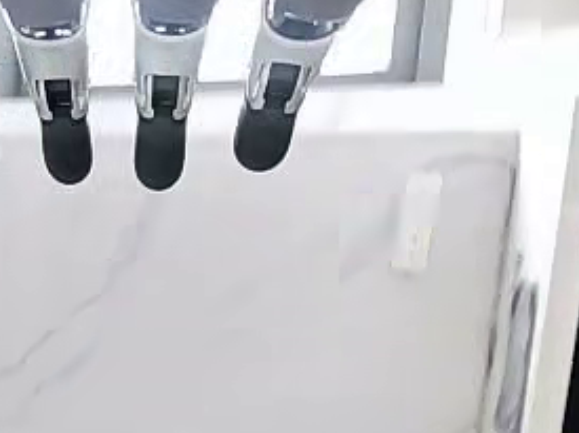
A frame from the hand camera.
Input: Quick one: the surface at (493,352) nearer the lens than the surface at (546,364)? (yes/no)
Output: no
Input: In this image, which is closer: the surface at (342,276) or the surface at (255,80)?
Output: surface at (255,80)
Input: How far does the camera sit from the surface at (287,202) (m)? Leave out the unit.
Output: 1.43
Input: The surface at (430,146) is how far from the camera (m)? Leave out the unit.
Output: 1.41
